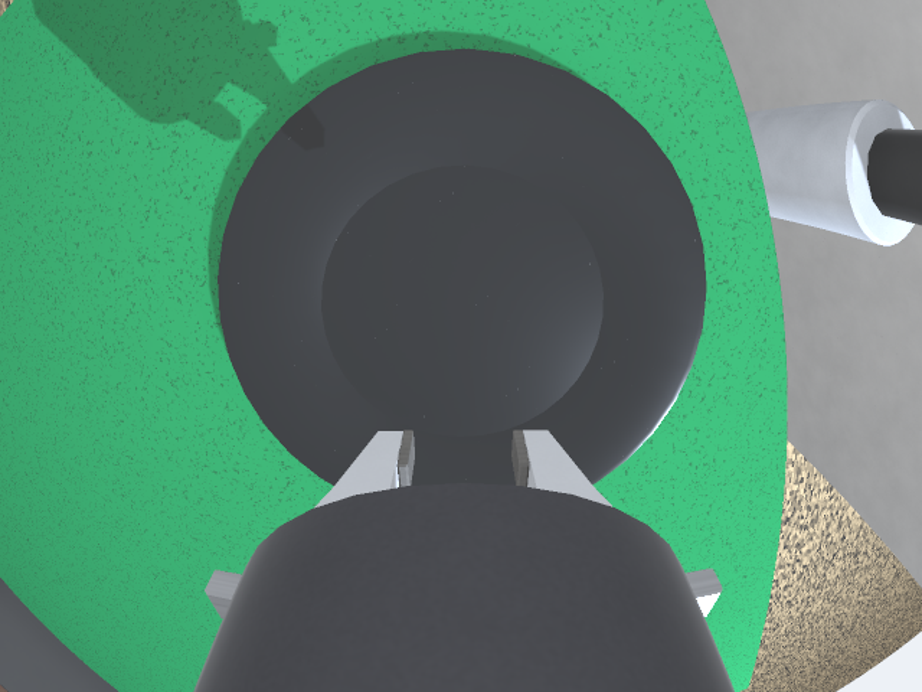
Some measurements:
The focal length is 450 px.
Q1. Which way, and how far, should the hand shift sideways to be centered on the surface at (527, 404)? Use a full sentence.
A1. The off-center distance of the surface at (527, 404) from the gripper centerline is 3.4 cm right.

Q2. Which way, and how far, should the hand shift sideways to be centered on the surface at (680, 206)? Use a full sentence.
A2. The off-center distance of the surface at (680, 206) from the gripper centerline is 10.1 cm right.

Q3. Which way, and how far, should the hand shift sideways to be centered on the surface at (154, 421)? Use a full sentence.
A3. The off-center distance of the surface at (154, 421) from the gripper centerline is 20.1 cm left.

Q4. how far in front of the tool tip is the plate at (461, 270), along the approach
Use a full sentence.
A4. The axial distance from the jaws to the plate at (461, 270) is 11.2 cm.

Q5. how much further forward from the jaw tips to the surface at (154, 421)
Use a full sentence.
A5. Depth-wise, along the approach, the surface at (154, 421) lies in front of the fingers by 11.3 cm.

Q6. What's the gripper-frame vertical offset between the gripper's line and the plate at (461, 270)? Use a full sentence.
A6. In the end effector frame, the vertical misalignment between the approach axis and the plate at (461, 270) is 1.8 cm up.

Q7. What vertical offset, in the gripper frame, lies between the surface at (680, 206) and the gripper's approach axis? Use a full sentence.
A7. In the tool frame, the up-or-down offset from the tool line to the surface at (680, 206) is 5.4 cm up.

